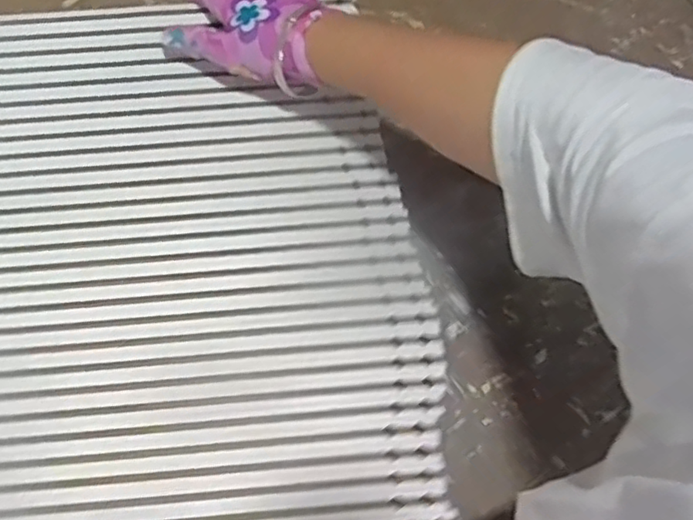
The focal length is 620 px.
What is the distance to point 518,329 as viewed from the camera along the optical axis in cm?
49.9

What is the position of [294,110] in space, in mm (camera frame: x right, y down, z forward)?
(-45, -117, 508)

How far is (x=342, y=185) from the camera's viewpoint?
48.4cm

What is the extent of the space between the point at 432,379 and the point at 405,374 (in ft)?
0.061

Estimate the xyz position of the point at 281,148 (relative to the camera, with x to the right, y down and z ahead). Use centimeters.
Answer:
(-5.4, -8.6, 49.8)

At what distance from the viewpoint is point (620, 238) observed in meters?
0.283

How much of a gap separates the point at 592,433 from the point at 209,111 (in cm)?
38.2

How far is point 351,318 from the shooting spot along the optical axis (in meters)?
0.445

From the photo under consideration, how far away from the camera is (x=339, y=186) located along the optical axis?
0.483 m

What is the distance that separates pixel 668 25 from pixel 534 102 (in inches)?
14.36

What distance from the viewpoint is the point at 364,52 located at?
1.375 ft

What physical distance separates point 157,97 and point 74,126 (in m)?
0.071

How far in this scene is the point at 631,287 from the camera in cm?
28.4

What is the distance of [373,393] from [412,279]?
0.090 metres

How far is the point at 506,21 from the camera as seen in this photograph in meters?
0.616

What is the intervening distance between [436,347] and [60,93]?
0.362m

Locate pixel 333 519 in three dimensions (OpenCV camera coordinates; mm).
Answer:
(-10, 170, 391)

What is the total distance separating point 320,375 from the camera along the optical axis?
0.426 m
